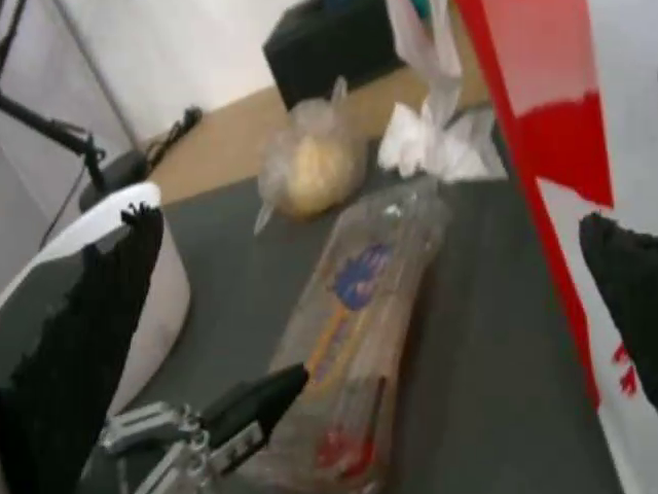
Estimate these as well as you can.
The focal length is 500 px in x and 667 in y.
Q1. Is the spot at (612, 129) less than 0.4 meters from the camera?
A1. yes

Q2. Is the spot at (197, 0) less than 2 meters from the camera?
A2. yes

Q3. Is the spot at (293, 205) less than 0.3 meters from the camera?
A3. no

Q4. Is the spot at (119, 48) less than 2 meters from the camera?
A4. yes

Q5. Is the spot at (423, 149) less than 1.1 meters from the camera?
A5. yes

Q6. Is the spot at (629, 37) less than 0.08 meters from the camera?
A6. no

